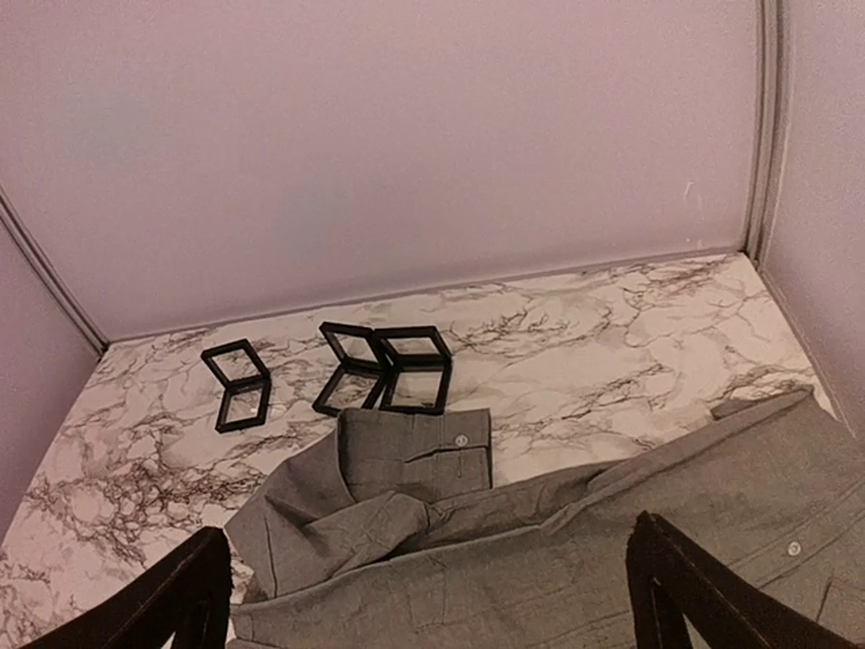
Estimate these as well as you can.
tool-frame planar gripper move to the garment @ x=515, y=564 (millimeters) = right: 77, then down: 242
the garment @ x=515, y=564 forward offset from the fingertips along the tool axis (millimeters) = 158
